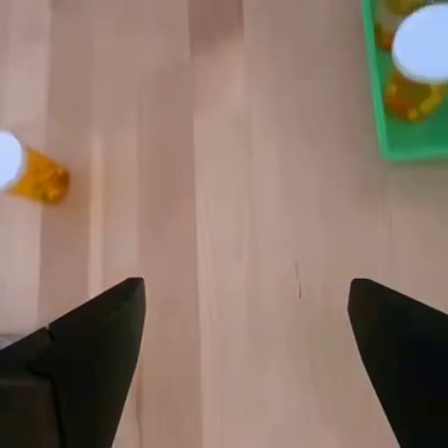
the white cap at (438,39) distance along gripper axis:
6.0 in.
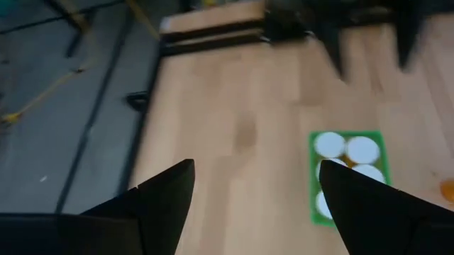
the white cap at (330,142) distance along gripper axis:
9.9 in.
